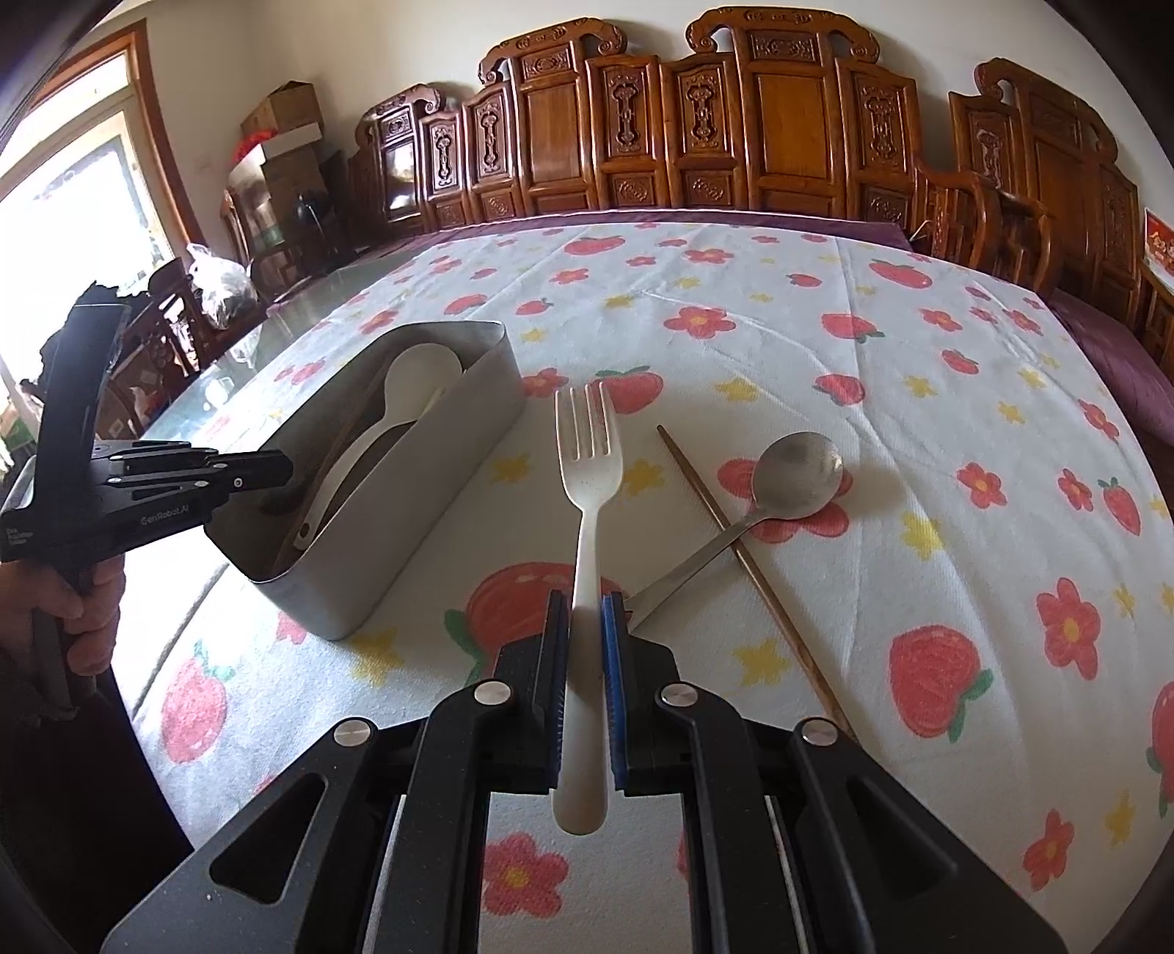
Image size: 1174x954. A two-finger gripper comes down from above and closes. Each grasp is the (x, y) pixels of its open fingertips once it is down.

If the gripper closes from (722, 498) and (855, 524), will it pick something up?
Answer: No

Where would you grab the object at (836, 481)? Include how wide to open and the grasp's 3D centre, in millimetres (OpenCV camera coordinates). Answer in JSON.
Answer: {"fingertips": [[733, 466], [858, 498]], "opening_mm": 65, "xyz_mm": [103, -7, 203]}

